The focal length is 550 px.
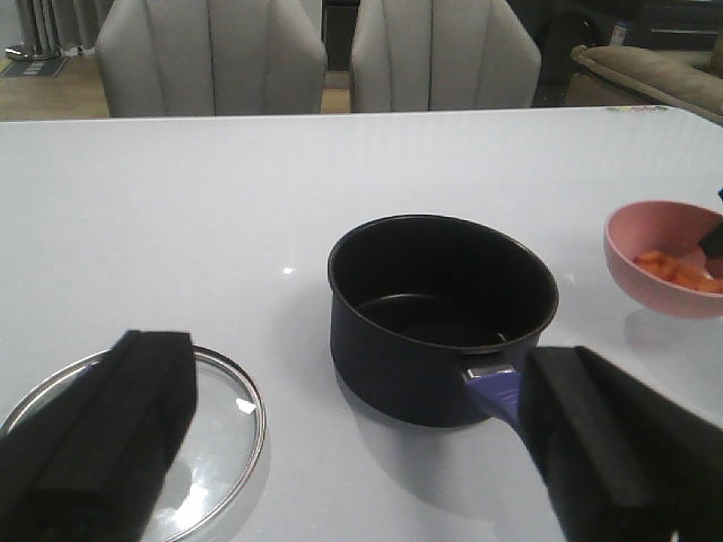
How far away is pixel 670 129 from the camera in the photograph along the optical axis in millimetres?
1026

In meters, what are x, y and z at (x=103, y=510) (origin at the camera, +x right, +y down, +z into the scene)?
(-0.032, 0.033, 0.069)

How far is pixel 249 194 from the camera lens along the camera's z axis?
2.261 ft

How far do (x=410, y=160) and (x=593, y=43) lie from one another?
5.310 feet

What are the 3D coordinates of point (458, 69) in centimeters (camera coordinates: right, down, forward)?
(24.3, -44.8, 141.1)

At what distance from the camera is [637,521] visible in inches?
2.79

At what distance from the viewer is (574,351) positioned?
0.324 ft

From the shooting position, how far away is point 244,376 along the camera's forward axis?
1.392ft

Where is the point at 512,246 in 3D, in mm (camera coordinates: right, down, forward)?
(123, 1, 455)

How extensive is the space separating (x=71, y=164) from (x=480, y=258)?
551 mm

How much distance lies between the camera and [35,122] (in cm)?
83.0

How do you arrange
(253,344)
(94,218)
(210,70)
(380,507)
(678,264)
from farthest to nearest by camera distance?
(210,70), (94,218), (678,264), (253,344), (380,507)

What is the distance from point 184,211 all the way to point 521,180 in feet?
1.501

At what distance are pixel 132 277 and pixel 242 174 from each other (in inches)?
9.66

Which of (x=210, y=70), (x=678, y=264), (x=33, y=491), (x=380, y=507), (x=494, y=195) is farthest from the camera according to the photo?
(x=210, y=70)

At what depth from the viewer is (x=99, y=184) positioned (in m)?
0.684

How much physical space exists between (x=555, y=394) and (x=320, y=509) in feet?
0.986

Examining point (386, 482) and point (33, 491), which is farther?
point (386, 482)

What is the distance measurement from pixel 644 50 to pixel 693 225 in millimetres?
1521

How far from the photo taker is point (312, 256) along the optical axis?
1.915 feet

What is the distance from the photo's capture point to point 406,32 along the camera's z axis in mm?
1354

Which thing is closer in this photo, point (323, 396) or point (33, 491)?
point (33, 491)

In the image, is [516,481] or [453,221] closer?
[516,481]
